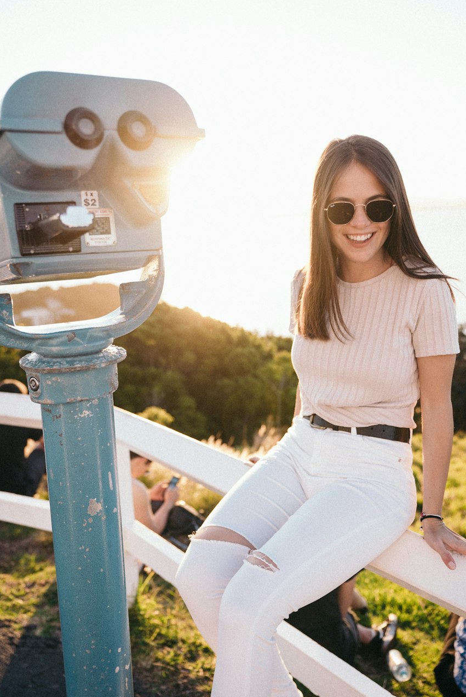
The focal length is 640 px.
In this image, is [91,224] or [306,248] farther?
[306,248]

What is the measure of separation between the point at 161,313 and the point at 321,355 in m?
5.68

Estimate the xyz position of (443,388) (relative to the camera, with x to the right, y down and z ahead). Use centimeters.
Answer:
(59, 11, 180)

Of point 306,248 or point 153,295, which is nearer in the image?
point 153,295

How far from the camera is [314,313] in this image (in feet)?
6.53

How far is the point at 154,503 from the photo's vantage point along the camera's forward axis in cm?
365

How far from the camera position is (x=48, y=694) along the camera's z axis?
219 cm

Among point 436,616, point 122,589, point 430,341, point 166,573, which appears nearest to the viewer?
point 122,589

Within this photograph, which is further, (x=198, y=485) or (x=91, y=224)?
(x=198, y=485)

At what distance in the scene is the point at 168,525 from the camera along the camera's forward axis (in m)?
3.42

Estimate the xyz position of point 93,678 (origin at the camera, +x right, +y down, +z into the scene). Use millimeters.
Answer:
(-313, 744, 1457)

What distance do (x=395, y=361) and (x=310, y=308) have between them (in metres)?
0.32

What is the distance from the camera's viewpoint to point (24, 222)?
1.19 metres

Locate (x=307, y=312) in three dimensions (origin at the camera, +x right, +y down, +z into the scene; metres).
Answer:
(0.23, -0.11, 2.00)

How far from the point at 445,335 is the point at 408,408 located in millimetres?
252

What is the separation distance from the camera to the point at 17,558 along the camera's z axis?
124 inches

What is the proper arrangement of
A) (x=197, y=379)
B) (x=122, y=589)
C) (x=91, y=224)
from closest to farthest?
(x=91, y=224) < (x=122, y=589) < (x=197, y=379)

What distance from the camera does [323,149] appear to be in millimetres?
1977

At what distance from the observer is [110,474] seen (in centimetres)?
142

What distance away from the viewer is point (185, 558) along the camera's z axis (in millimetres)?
1700

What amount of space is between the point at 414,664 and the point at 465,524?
7.59 feet

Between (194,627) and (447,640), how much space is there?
3.17 feet

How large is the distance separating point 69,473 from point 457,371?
40.0 ft
